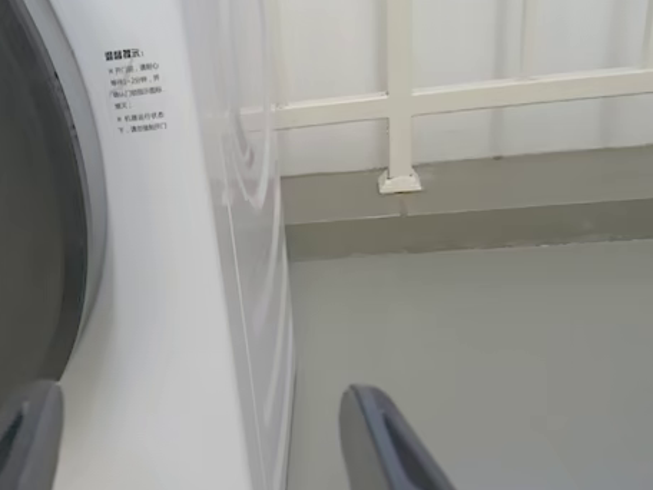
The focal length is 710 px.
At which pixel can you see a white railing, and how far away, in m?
(549, 88), 1.226 m

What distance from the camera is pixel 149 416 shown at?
18.91 inches

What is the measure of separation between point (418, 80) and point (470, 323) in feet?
1.422

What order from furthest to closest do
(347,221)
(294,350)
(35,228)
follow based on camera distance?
(347,221) > (294,350) > (35,228)

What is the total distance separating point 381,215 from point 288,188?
198mm

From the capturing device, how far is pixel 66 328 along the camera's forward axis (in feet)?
1.304

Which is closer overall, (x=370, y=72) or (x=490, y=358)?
(x=490, y=358)

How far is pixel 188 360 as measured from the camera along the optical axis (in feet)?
1.511

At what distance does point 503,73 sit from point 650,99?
25.8 centimetres

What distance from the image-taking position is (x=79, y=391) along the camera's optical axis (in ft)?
1.544

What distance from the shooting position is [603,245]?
1.219m

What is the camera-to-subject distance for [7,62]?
0.329 m

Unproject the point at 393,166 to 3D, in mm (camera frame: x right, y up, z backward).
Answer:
(108, 131, -1258)

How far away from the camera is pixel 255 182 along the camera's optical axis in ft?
1.929

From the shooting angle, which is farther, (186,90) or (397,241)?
(397,241)

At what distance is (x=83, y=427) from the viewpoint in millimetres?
484

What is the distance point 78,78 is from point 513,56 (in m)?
0.981

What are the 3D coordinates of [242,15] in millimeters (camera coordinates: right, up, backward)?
(-66, 179, -558)
